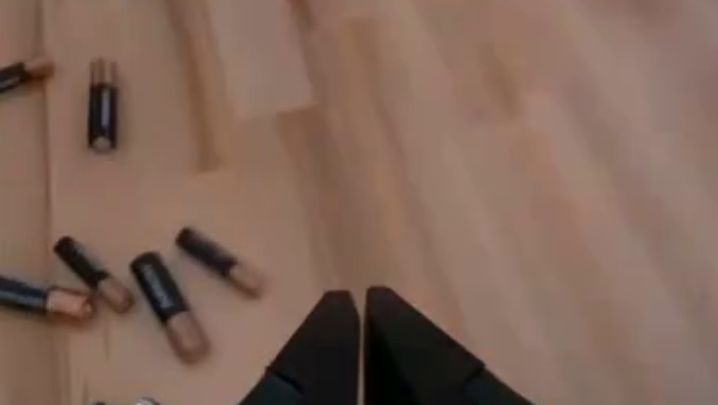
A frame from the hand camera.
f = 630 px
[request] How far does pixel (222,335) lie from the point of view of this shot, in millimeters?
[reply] I'd estimate 256 millimeters.
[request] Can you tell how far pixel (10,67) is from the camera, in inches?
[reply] About 12.3 inches.
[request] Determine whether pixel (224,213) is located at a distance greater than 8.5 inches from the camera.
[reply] yes
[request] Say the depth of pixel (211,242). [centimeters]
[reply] Roughly 26.8 centimeters from the viewpoint.
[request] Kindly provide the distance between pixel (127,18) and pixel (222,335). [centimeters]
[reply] I get 19.3 centimeters.
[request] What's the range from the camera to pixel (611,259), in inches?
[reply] About 11.2 inches.
